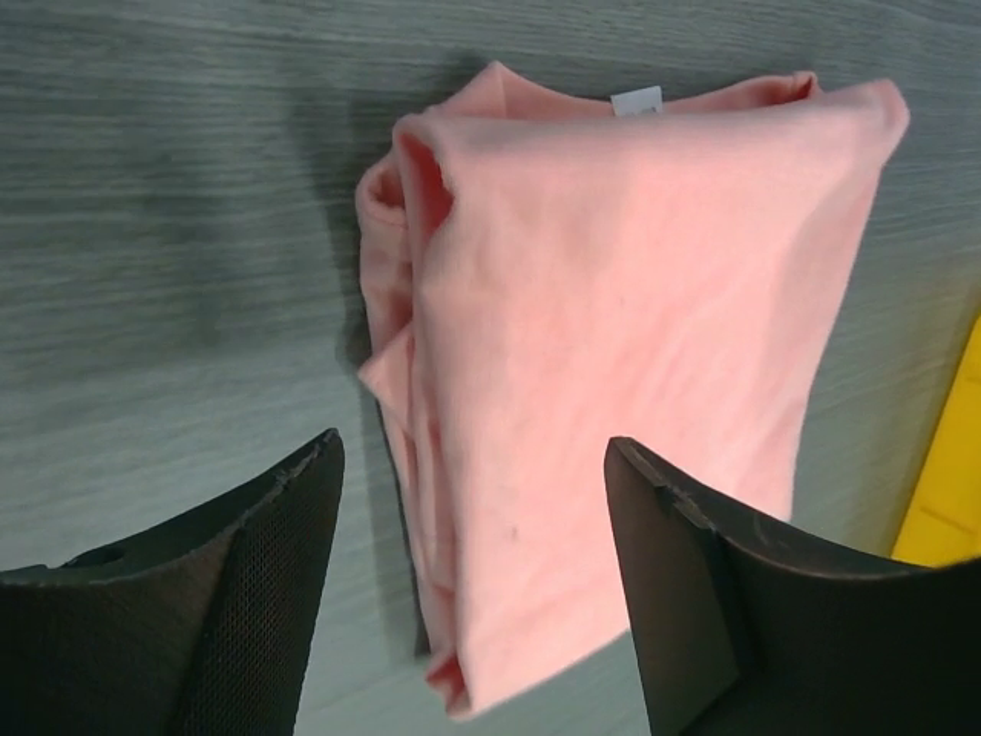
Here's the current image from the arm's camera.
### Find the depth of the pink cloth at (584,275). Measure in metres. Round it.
0.19m

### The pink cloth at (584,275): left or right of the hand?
right

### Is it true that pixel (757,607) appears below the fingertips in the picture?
yes

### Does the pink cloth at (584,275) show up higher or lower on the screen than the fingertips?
higher

